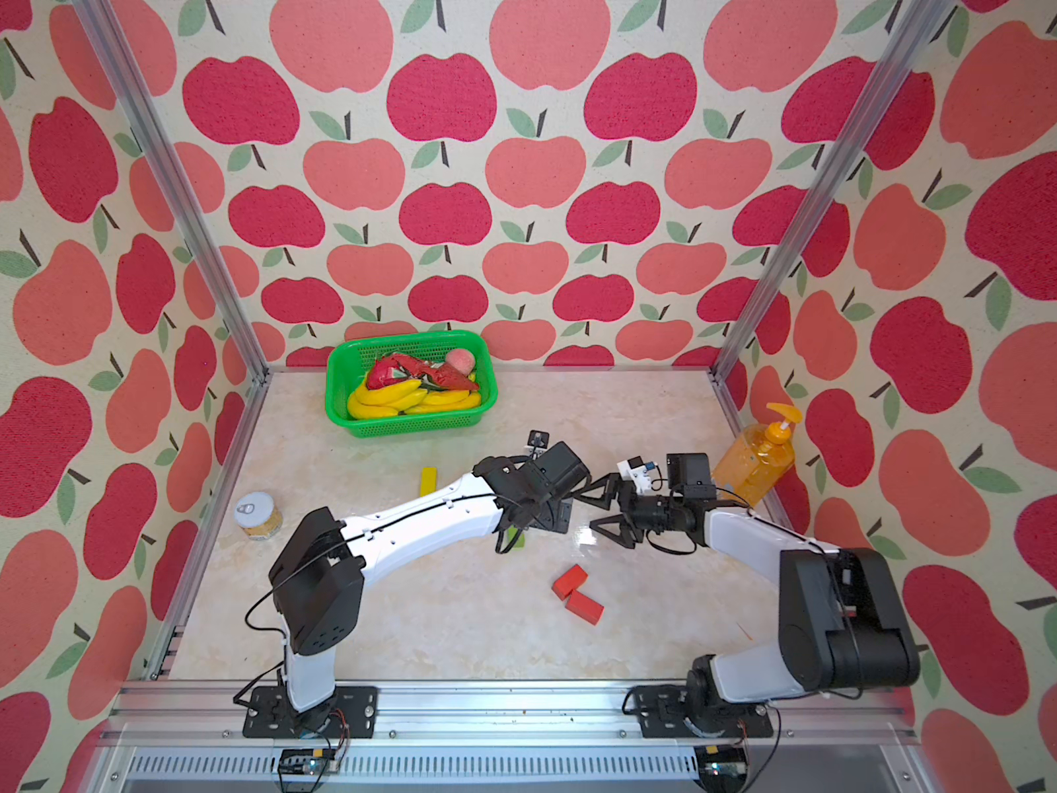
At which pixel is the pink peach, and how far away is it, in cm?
(463, 359), 115.6 cm
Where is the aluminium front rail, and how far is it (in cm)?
(839, 746), 78.1 cm
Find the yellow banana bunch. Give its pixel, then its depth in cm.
(396, 399), 106.4 cm
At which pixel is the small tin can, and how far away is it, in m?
(256, 513), 0.918 m
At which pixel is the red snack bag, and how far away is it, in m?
(399, 369), 1.100 m
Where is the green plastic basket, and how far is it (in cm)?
(351, 357), 115.3 cm
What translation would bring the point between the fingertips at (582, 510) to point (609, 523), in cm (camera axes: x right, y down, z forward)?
5.4, 2.7, 1.3
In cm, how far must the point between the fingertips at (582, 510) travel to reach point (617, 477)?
10.5
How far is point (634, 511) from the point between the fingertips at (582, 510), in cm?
10.5
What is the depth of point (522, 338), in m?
1.208
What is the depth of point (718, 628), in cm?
84.9
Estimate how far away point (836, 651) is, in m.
0.443
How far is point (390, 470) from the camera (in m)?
1.052
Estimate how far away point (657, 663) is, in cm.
80.8
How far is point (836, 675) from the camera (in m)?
0.440
